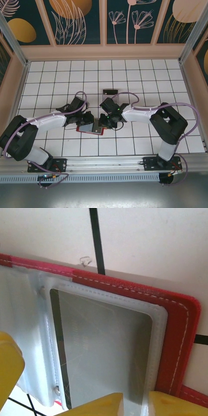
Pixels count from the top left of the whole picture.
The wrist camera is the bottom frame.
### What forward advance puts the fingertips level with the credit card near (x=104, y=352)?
~1.1 cm

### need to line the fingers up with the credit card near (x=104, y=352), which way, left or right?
left

